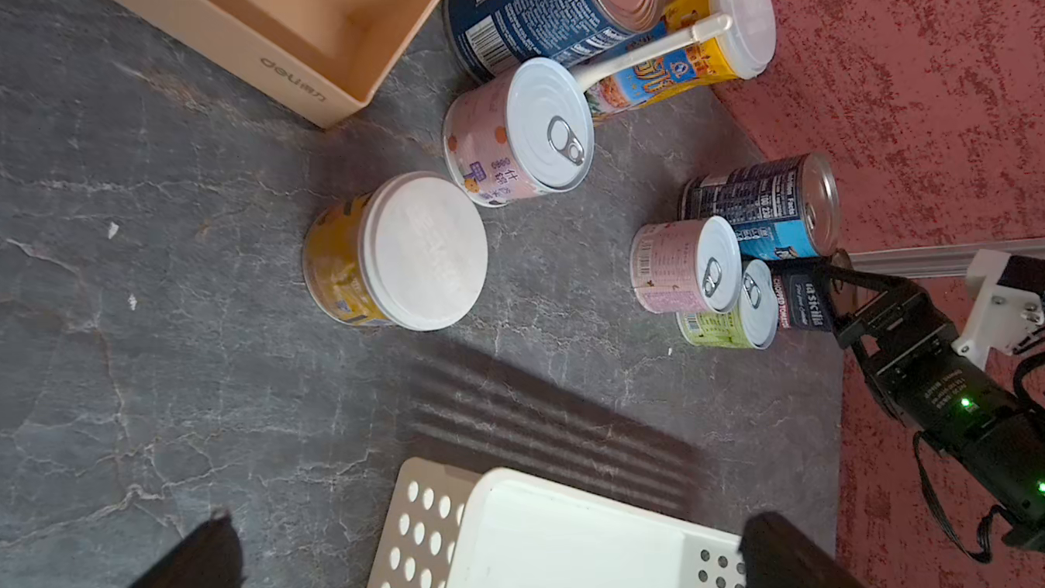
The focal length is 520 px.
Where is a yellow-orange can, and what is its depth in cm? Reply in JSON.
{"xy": [395, 247], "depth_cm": 22.0}
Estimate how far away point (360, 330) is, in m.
0.29
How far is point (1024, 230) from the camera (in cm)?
69.4
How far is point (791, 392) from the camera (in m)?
0.65
